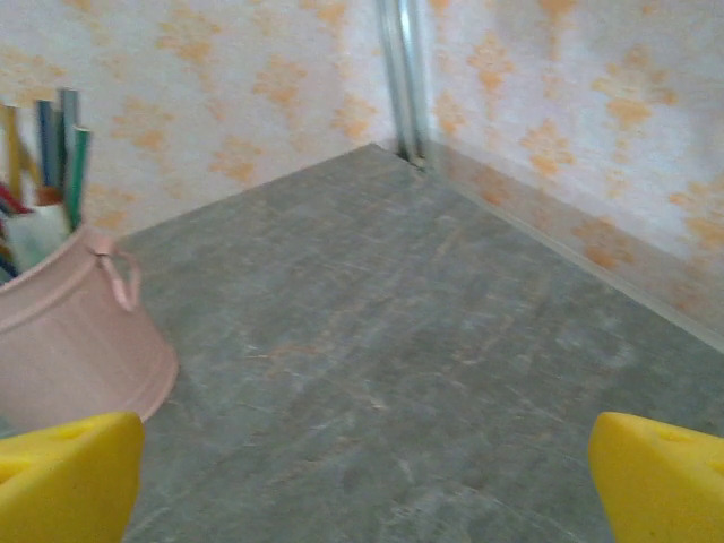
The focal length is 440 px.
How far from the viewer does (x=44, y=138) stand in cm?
20.5

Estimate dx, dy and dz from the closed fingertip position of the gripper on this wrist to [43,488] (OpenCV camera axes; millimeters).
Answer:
(-49, -2, -27)

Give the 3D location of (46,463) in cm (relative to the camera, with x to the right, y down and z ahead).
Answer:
(-5.0, 3.1, 6.9)

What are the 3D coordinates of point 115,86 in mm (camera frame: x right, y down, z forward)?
(-229, -166, 401)

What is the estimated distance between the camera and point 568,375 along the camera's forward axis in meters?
0.239

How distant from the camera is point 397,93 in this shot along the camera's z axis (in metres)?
0.506

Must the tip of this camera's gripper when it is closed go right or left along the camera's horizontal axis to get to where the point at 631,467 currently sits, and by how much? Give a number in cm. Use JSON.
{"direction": "right", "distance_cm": 4.8}

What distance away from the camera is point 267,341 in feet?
0.986

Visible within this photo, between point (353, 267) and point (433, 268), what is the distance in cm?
6.3

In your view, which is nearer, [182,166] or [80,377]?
[80,377]

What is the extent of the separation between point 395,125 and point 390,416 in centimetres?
39.7

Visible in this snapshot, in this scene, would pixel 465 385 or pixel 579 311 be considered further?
pixel 579 311

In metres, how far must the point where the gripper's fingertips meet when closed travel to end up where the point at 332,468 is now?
0.144

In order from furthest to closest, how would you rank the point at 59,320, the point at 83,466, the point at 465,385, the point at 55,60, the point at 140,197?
1. the point at 140,197
2. the point at 55,60
3. the point at 465,385
4. the point at 59,320
5. the point at 83,466

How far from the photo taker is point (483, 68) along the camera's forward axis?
0.401 m

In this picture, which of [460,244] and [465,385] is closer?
[465,385]

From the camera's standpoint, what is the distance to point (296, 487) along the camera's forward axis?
8.51 inches

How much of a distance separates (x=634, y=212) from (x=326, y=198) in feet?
0.887

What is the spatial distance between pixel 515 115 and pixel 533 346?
226mm

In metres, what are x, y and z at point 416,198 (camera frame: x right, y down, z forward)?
(0.047, -0.065, 0.417)

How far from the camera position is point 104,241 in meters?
0.239

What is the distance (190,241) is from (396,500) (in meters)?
0.320

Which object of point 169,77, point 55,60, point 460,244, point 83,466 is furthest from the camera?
point 169,77

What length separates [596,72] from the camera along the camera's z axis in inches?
11.78

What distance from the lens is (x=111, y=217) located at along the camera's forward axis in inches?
17.81

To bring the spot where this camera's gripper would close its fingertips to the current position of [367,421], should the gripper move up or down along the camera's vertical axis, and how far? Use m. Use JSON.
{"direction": "down", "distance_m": 0.048}

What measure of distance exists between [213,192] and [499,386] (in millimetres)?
375
